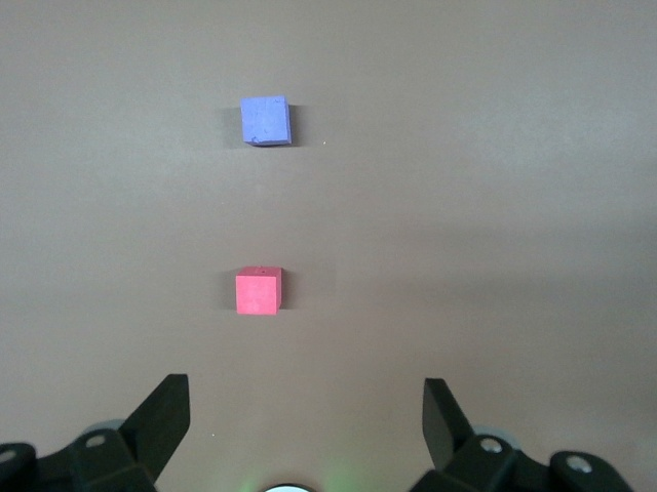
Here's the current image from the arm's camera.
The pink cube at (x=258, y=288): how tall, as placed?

It stands 2.3 inches high.

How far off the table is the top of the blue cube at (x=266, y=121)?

It reaches 2.5 inches.

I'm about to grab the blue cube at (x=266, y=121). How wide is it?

2.5 inches

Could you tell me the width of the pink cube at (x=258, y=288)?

I'd say 2.6 inches.

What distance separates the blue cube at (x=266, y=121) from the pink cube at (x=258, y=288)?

roughly 9.4 inches

